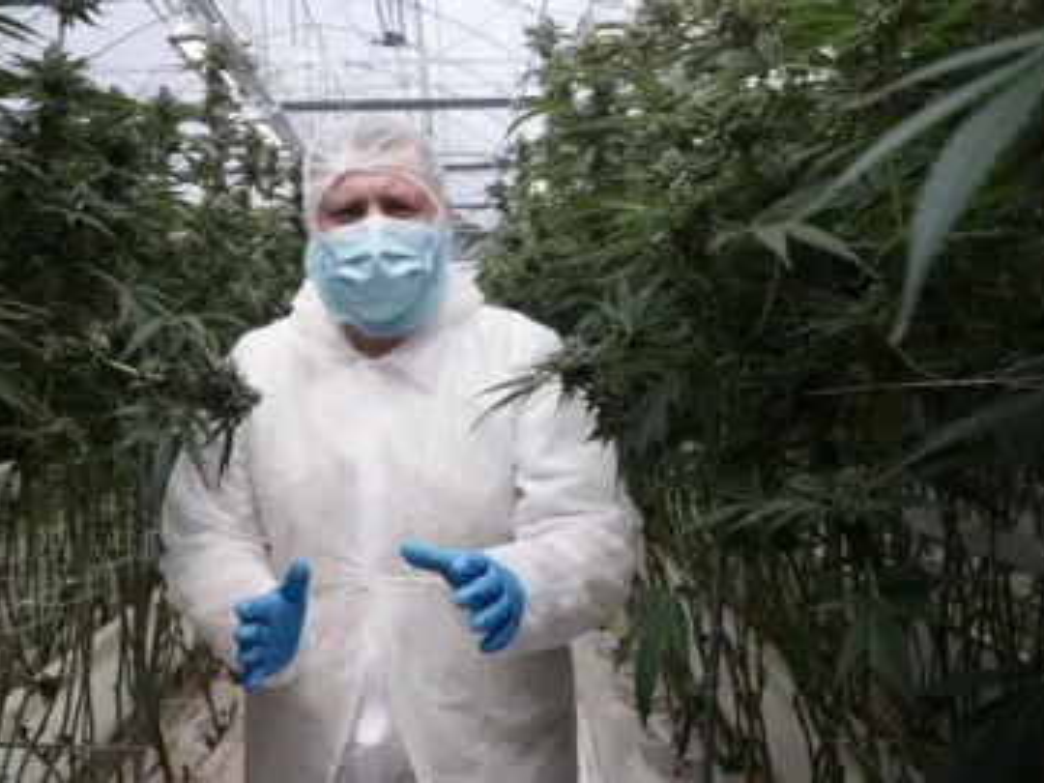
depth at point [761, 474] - 2.1 meters.
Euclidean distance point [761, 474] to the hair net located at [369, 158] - 0.8 meters.
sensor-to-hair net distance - 2.6 meters.
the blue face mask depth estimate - 2.5 meters.
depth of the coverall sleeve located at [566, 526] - 2.4 meters.
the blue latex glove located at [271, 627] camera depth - 2.3 meters.
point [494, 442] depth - 2.5 meters.
